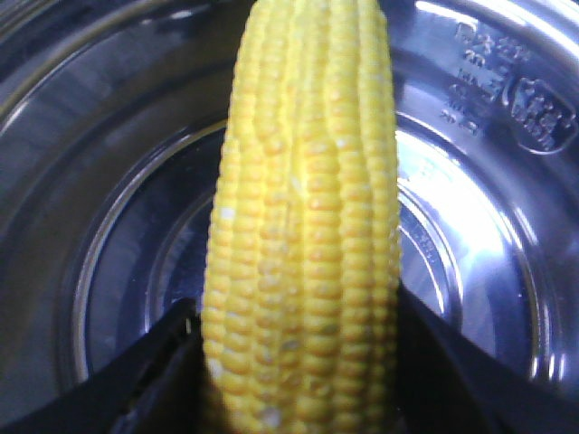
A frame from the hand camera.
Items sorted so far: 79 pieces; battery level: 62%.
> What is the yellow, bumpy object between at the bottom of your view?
It is between the dark tips of my gripper.
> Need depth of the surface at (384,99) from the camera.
4.2 inches.
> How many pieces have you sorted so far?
79 pieces
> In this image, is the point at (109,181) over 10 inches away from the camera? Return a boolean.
False
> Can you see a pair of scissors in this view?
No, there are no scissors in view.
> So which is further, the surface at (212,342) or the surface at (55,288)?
The surface at (55,288).
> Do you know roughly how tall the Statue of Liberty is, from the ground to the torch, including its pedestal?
About 93 metres
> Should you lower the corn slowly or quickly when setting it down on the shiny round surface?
Slowly
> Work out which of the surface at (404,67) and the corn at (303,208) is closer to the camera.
The corn at (303,208).
